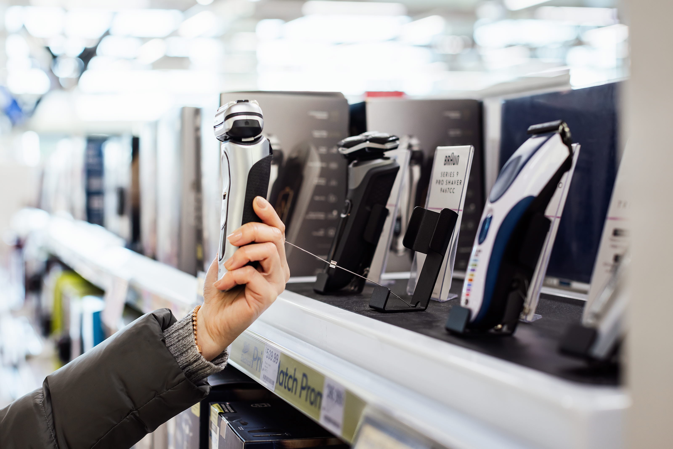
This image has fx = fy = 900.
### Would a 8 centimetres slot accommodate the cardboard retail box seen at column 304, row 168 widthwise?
no

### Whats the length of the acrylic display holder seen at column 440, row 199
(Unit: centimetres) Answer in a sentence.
The true length of the acrylic display holder seen at column 440, row 199, not its pixel size, is 14.8 centimetres.

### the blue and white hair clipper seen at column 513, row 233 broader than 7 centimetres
no

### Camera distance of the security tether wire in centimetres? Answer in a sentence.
The security tether wire sits 86.2 centimetres from the camera.

